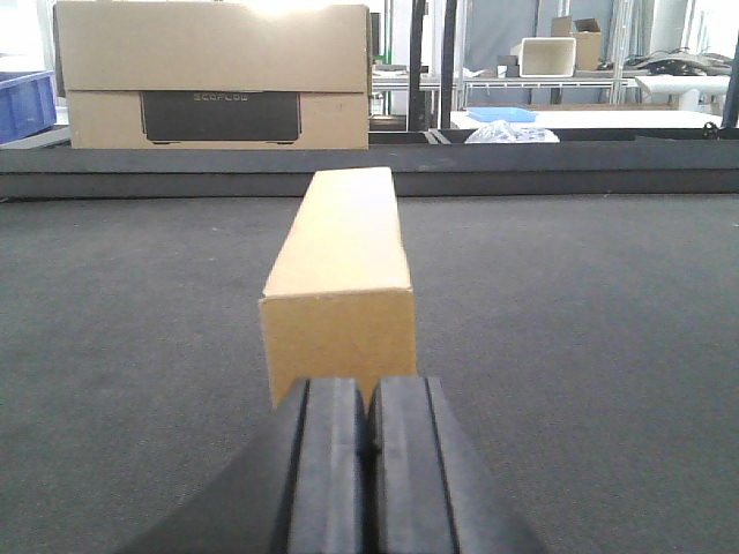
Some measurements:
Q1. Tell me which of the surface at 29,328 and the package at 337,278 is more distant from the lens. Return JSON.
A1. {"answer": "surface at 29,328"}

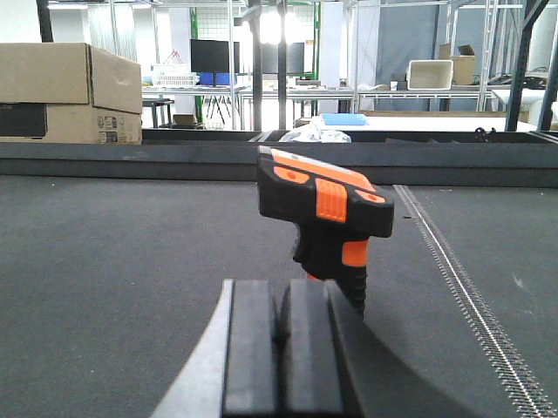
Q2. Tell me which of the surface at 398,185 and the scanner gun at 327,217 is more distant from the lens. Return JSON.
A2. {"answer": "surface at 398,185"}

